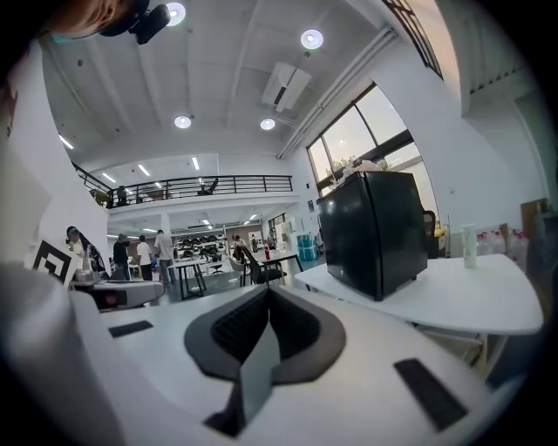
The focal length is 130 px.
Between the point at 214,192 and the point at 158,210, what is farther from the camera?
the point at 214,192

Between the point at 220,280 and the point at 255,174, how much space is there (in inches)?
174.49

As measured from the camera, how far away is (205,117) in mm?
4224

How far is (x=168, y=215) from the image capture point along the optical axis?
13.194ft

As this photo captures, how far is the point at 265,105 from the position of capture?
4.206 meters

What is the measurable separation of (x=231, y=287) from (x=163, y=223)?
11.027 ft

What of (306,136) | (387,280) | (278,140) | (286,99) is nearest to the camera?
(387,280)

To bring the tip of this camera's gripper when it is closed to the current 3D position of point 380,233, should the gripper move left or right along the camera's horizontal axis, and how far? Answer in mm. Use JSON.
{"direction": "right", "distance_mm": 398}

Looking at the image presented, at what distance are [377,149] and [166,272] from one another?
716.5 cm

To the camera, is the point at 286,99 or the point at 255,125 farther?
the point at 255,125

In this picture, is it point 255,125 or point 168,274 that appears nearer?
point 168,274

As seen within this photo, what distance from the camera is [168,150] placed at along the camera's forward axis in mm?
4388

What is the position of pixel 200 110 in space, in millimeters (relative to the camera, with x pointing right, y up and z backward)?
(-2708, 4291, -3855)

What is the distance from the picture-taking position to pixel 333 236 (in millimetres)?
676

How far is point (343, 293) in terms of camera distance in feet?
1.765

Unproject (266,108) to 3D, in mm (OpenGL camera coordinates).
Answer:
(-181, 4478, -4321)

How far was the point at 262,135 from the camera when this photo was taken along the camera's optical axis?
18.872 feet

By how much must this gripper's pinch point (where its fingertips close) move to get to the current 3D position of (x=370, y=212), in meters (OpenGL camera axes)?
(0.363, 0.084, -0.302)

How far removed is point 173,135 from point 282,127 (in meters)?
4.861

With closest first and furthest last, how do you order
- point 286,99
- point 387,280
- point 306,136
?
point 387,280
point 286,99
point 306,136

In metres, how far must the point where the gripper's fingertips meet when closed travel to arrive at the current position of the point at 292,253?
2.088

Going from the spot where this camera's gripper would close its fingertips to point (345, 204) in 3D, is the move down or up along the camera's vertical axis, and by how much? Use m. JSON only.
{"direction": "up", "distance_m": 0.125}

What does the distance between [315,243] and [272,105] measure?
5.572 m

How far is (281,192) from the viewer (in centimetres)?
551.3

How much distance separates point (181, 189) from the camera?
4.686 m

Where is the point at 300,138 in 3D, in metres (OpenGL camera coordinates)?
(1.214, 3.420, -4.867)

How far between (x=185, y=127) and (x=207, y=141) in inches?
60.06
